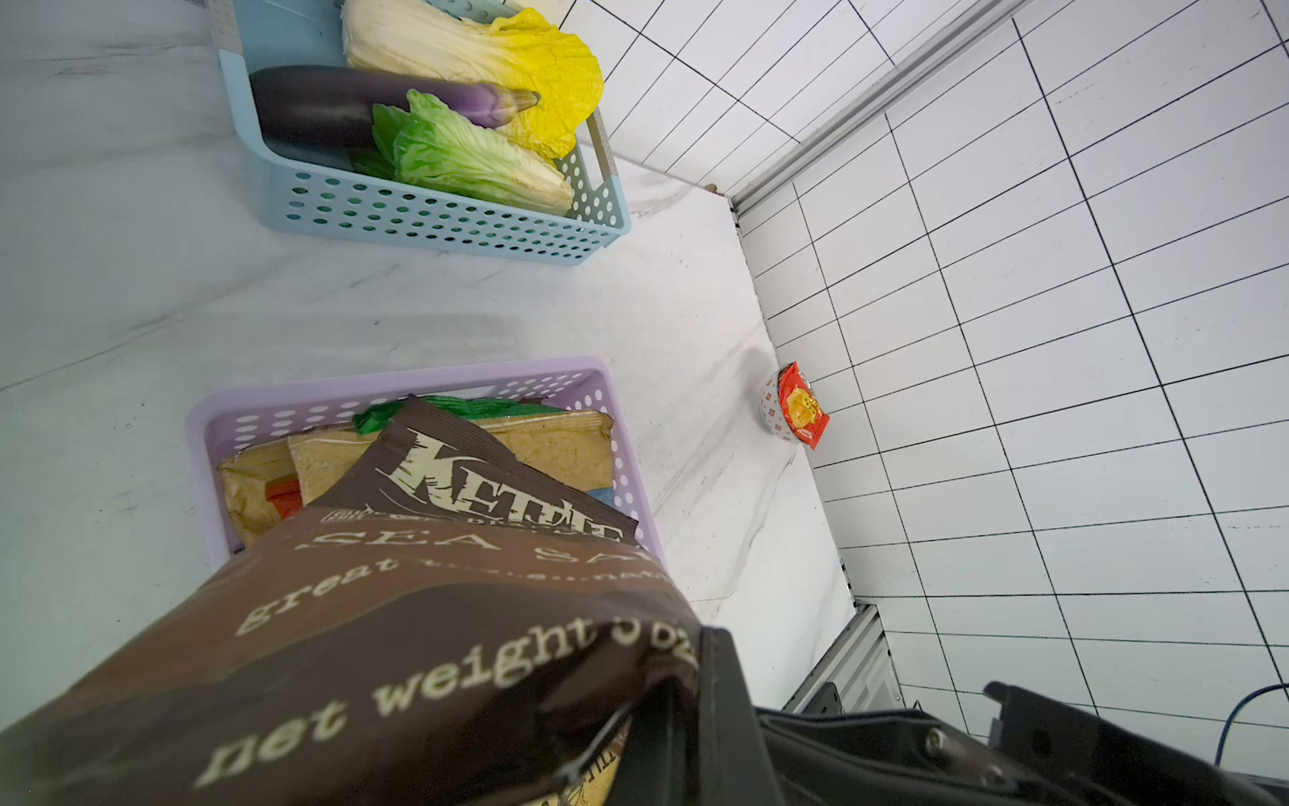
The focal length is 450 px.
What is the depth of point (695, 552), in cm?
53.0
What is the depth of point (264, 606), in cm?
9.2
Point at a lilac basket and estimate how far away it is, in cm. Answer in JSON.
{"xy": [239, 418], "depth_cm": 22.9}
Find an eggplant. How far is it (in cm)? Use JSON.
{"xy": [315, 102], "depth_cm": 32.0}
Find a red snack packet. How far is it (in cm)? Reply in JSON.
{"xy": [807, 421], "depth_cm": 66.5}
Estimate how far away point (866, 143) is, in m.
0.68
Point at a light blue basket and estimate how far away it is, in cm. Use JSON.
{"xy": [311, 197], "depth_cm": 29.6}
